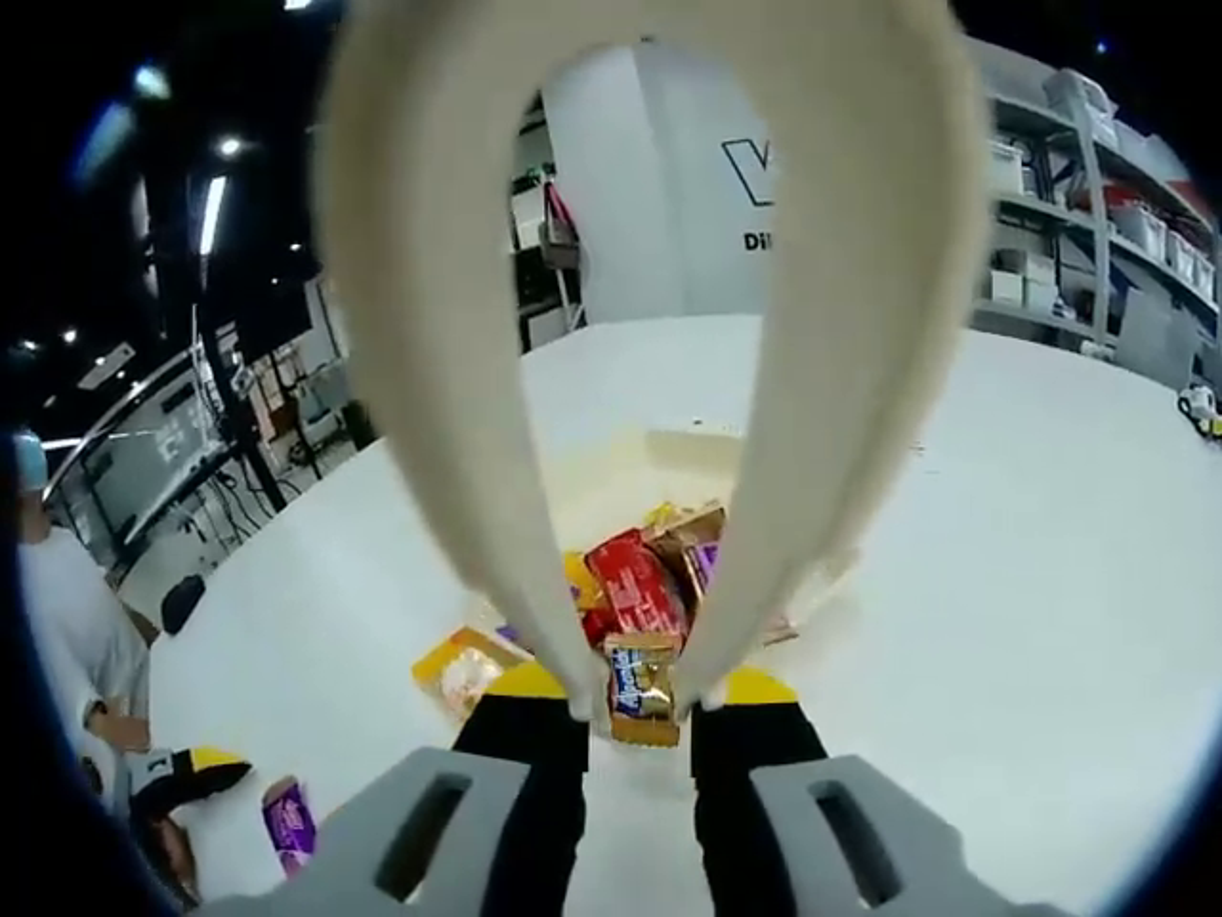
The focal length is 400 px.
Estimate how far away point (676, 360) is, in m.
0.58
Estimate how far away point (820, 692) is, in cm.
14.3
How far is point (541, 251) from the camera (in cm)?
230.7
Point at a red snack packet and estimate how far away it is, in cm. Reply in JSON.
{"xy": [638, 591], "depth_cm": 16.7}
